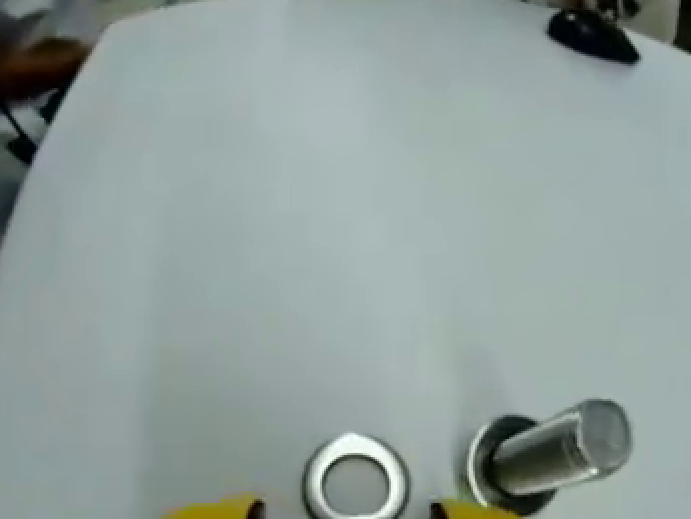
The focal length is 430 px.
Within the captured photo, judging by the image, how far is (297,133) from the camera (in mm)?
222

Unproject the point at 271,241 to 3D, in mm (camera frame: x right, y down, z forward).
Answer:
(-32, -8, 181)

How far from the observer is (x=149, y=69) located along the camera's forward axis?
269 millimetres

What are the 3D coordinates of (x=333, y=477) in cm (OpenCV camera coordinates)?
(-0.4, 7.2, 12.8)

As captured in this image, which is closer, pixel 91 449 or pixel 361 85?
pixel 91 449

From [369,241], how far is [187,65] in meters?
0.200

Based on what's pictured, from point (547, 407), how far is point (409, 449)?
0.058 metres

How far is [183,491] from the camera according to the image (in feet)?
0.399

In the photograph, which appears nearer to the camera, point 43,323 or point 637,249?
point 43,323

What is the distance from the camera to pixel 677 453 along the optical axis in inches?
5.13

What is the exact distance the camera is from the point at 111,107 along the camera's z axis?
0.798ft

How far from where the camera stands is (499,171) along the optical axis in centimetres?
21.4

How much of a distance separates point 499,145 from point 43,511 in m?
0.283

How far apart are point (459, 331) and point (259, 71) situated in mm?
210

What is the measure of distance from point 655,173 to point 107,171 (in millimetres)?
343

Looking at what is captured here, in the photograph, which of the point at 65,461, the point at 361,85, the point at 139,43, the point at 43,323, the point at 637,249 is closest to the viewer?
the point at 65,461

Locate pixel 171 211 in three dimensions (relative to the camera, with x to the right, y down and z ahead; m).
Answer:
(-0.082, -0.025, 0.190)

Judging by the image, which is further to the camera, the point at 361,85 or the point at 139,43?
the point at 139,43

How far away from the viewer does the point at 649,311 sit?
0.558 feet

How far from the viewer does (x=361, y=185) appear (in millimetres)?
202

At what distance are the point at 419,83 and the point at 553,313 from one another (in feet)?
0.554

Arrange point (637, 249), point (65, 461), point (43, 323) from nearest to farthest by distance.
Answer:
point (65, 461), point (43, 323), point (637, 249)

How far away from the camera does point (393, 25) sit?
30.9cm
